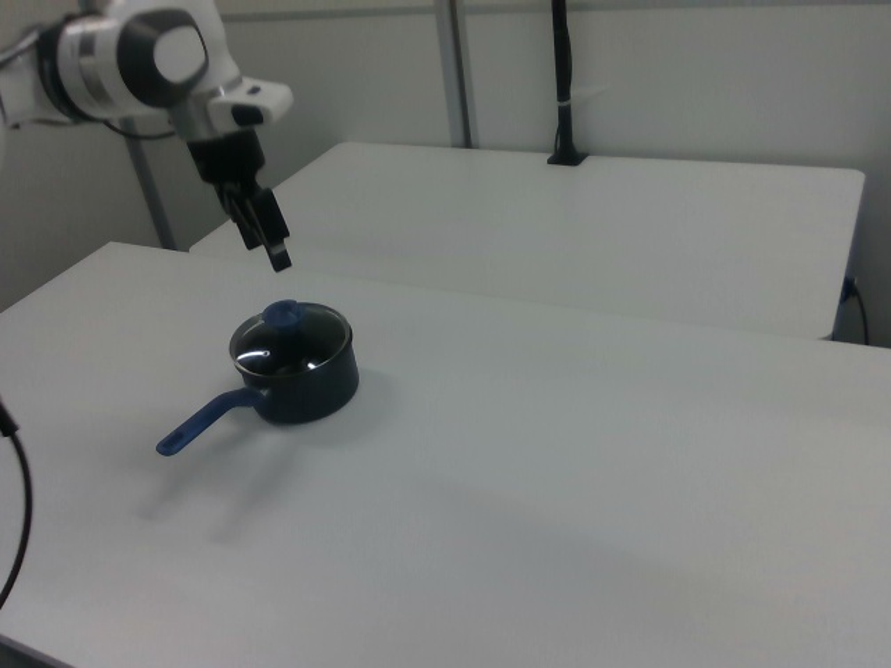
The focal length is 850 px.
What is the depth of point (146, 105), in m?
0.793
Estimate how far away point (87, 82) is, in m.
0.784
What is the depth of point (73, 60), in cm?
78.0
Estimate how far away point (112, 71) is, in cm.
76.7
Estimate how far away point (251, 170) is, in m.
0.935
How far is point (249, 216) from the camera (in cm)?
96.6
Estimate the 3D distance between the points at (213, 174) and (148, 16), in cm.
18.9
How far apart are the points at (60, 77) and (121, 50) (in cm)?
7.6
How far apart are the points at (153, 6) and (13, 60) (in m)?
0.139
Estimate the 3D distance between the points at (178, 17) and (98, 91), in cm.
10.5
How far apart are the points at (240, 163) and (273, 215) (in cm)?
6.6
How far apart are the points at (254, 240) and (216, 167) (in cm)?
14.6
